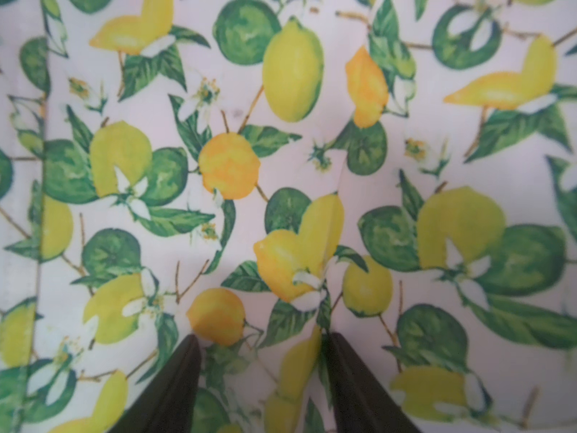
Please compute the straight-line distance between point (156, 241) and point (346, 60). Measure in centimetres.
9.6 cm
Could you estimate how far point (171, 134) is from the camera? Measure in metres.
0.088 m
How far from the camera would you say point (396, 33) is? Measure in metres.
0.090 m
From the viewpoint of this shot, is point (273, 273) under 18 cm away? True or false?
True
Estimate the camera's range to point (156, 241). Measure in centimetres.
8.9 cm
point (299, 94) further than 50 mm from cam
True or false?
True
